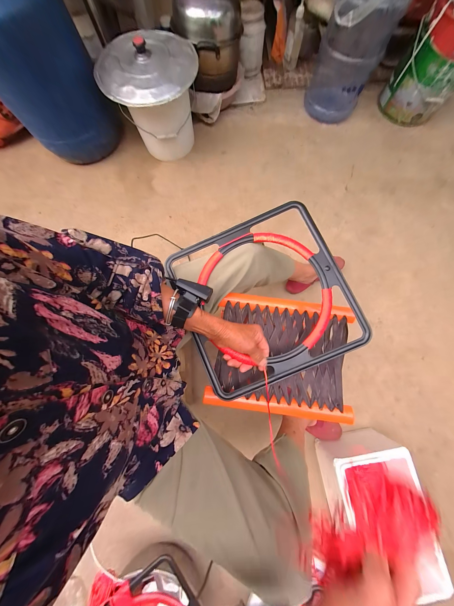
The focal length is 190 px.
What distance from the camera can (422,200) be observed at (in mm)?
859

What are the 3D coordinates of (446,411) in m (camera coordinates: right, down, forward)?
(0.802, 0.395, 0.710)

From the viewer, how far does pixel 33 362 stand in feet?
0.522

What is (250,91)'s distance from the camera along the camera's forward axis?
0.946 meters

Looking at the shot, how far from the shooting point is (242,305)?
45.2 centimetres

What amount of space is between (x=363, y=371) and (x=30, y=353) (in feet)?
3.069

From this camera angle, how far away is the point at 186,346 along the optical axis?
0.738m

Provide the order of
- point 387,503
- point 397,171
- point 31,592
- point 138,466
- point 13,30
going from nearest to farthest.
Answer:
point 31,592, point 387,503, point 138,466, point 13,30, point 397,171

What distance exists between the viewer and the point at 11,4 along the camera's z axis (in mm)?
545

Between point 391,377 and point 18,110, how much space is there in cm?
167.8

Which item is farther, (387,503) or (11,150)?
(11,150)

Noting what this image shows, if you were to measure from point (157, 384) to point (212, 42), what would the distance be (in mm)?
1206

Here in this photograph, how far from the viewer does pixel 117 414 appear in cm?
22.9

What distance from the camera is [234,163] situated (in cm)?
89.5

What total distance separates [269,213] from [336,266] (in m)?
0.175

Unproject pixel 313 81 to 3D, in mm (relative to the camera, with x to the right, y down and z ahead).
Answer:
(424, -1087, 956)

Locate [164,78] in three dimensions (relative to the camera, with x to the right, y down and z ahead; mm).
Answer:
(-212, -766, 664)

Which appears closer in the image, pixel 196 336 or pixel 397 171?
pixel 196 336

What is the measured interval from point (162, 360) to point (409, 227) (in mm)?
1105

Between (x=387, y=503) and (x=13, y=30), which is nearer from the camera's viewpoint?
(x=387, y=503)

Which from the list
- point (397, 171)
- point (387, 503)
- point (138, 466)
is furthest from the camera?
point (397, 171)

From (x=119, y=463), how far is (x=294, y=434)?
45.1 cm

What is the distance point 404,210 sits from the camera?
851mm
